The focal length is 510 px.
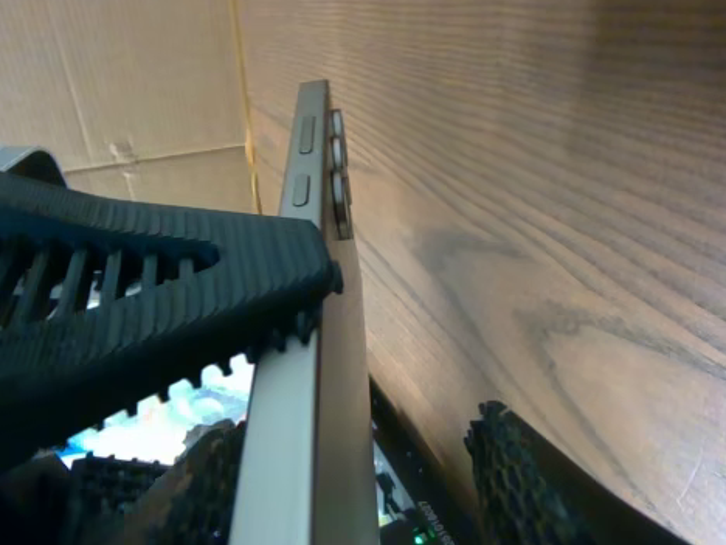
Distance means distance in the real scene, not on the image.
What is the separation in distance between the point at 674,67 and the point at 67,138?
683 millimetres

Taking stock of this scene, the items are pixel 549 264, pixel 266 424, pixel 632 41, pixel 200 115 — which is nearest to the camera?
pixel 266 424

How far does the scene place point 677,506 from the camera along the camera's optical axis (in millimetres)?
183

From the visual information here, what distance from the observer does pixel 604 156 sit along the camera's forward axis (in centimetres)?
17.8

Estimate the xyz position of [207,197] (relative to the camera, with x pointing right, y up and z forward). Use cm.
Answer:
(-22.9, 10.9, 72.9)

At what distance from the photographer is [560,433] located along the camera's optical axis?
0.764ft

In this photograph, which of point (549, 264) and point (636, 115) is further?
point (549, 264)

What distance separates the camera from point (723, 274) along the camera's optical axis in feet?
0.49

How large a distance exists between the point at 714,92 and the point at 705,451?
4.40 inches

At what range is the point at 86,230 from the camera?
67 mm

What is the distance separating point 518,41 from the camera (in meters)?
0.20

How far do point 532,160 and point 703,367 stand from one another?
3.84 inches

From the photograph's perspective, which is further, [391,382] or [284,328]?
[391,382]

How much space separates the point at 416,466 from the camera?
38.0cm

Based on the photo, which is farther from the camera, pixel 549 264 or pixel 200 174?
pixel 200 174

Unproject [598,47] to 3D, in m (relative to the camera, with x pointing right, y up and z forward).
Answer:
(0.078, 0.075, 0.170)

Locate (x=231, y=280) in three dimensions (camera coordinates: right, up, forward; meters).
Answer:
(-0.016, -0.001, 0.062)

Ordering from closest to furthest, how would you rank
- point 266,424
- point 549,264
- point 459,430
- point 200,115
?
point 266,424 → point 549,264 → point 459,430 → point 200,115

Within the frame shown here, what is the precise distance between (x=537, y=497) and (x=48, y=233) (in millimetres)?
74

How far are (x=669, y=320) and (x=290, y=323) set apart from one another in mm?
150

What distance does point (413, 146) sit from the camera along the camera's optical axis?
298mm

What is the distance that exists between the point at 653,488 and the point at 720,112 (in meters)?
0.13

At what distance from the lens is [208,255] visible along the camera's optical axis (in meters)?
0.07
